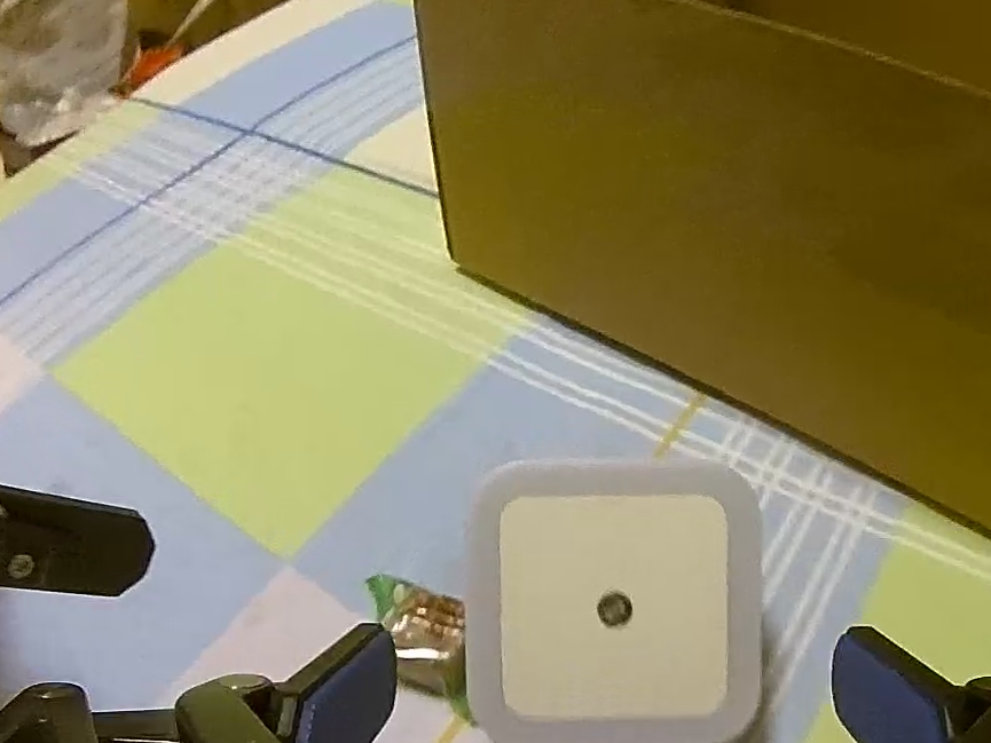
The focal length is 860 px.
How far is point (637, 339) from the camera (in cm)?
28.0
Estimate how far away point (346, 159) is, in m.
0.38
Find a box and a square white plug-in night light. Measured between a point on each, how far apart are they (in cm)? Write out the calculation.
Box: pixel (943, 187), depth ≈ 17.7 cm
Square white plug-in night light: pixel (612, 605), depth ≈ 18.0 cm
Offset across the image ≈ 11.8 cm
Depth offset = 18.0 - 17.7 = 0.3 cm
Total distance = sqrt(offset across the image^2 + depth offset^2) = sqrt(11.8^2 + 0.3^2) = 11.8 cm
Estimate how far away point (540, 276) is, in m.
0.29
